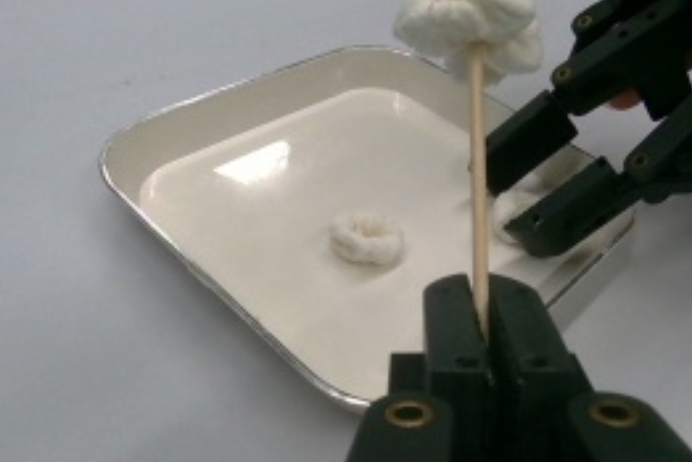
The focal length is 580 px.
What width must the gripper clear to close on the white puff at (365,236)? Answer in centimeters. around 2.3 cm
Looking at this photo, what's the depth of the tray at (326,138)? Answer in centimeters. around 23.9 cm
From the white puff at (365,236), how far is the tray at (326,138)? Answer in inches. around 2.7 in
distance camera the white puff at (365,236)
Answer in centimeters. around 19.3 cm
